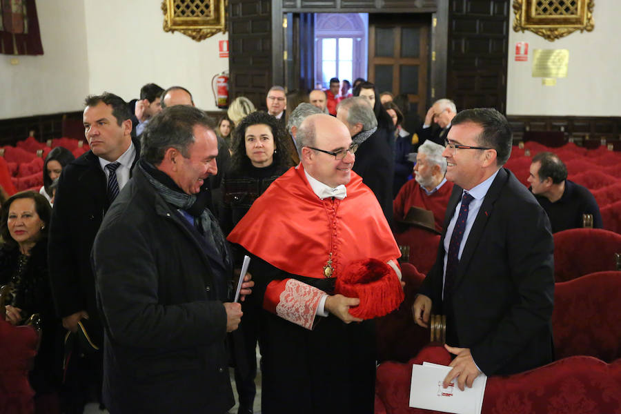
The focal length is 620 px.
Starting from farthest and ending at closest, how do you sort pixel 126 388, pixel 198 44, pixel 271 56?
pixel 198 44, pixel 271 56, pixel 126 388

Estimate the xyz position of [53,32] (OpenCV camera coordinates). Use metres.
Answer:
(-5.03, -3.41, 12.13)

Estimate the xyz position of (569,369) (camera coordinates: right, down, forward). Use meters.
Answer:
(0.87, 0.55, 2.08)

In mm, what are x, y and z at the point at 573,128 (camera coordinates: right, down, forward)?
(5600, -1670, 13219)

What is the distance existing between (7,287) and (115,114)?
3.49ft

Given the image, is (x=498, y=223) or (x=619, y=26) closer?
(x=498, y=223)

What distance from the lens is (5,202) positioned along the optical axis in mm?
3447

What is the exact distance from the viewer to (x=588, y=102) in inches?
517

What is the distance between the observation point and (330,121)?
2459mm

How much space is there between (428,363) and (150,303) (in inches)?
37.2

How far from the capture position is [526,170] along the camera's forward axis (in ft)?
21.3

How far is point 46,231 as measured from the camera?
340 cm

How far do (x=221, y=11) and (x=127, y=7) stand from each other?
217cm

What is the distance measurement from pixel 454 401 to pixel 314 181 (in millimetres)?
1007

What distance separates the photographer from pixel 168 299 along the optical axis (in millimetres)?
1982

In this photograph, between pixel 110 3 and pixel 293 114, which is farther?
pixel 110 3

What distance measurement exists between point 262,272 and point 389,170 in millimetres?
1834

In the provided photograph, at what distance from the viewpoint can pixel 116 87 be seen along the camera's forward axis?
539 inches

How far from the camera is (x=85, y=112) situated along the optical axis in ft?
9.92

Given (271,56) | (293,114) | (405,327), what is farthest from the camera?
(271,56)

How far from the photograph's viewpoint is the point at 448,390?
2096 mm

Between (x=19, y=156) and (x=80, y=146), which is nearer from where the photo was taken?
(x=19, y=156)

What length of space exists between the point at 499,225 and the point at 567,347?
3.87 ft
